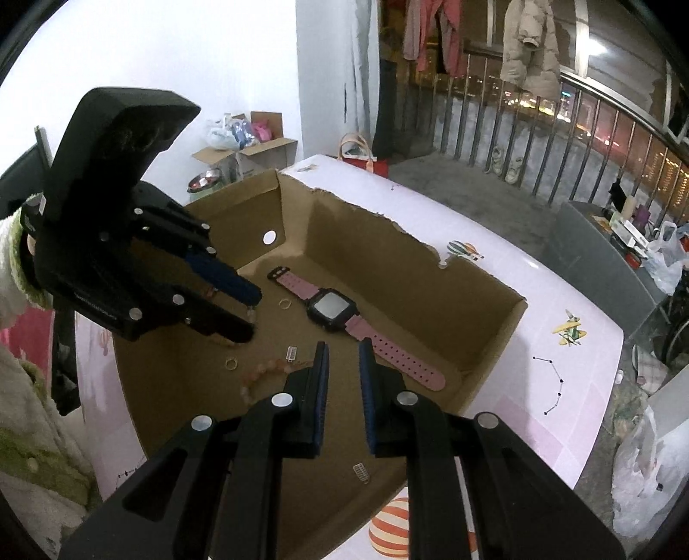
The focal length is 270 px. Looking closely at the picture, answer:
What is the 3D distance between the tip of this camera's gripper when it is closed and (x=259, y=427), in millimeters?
67

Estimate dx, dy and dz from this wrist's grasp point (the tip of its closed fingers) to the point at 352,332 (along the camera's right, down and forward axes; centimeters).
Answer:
(1.0, 0.9, 12.8)

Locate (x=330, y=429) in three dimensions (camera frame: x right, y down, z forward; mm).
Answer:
(-9, 120, 199)

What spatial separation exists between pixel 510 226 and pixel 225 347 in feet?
5.10

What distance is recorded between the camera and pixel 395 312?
0.857ft

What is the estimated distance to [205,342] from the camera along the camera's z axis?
10.14 inches

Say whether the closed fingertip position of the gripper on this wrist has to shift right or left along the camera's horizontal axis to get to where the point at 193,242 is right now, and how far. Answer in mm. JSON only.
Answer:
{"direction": "left", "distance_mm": 101}

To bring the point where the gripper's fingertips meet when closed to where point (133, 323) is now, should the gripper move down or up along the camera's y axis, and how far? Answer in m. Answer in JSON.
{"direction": "up", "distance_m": 0.019}

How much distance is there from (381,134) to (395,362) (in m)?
1.54

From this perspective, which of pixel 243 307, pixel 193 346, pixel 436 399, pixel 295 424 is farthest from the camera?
pixel 243 307

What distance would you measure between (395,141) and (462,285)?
1.97 metres

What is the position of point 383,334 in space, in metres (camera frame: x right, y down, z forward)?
(0.042, 0.049, 0.261)

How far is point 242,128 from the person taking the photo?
1.12 m

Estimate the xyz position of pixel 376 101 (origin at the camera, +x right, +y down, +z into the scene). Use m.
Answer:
(0.180, -0.949, 1.115)

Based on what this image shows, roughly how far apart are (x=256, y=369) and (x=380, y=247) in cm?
16.4

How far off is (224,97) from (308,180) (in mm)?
1257

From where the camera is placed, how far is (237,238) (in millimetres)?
311

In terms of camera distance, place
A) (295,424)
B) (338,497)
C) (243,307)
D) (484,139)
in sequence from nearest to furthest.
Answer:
1. (295,424)
2. (338,497)
3. (243,307)
4. (484,139)

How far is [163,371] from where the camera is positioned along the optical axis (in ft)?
0.62

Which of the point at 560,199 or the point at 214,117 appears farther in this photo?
the point at 560,199

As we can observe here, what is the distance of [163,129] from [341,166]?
1.707 ft

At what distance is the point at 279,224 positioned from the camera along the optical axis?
343 millimetres

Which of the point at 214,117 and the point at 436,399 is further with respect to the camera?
the point at 214,117

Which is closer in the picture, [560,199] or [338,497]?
[338,497]

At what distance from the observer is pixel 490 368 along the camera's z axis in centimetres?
11.7

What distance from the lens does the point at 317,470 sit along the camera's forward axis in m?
0.17

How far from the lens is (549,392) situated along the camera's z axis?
19.6 centimetres
